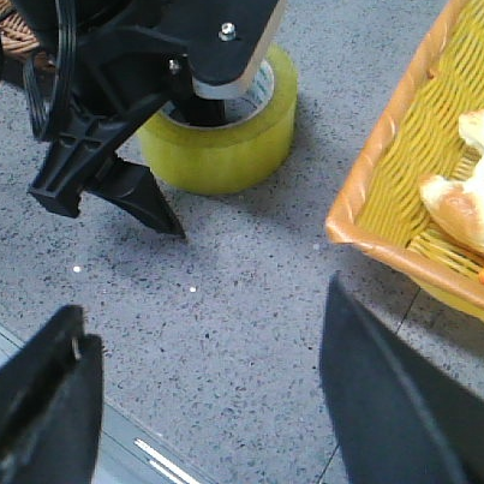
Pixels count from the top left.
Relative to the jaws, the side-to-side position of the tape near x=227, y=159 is 0.015 m right.
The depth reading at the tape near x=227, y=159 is 0.362 m.
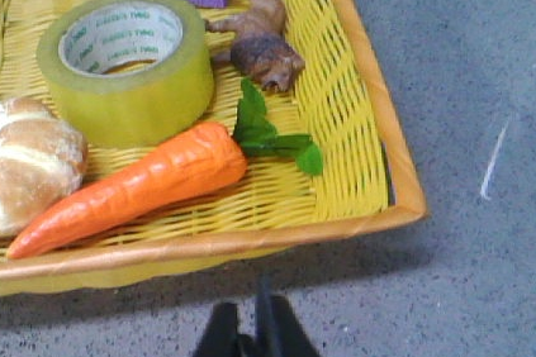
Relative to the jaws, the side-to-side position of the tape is 0.093 m left.
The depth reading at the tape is 0.469 m.
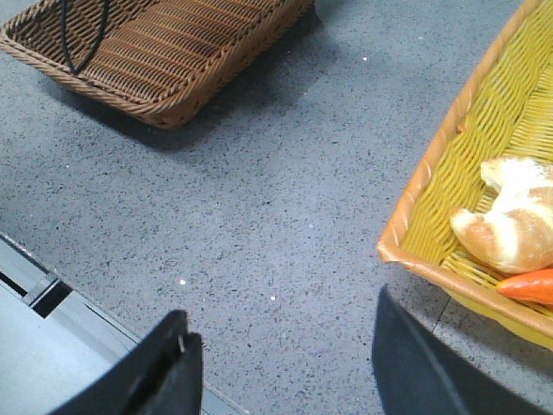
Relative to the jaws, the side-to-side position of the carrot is 0.173 m right.
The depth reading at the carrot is 0.298 m.
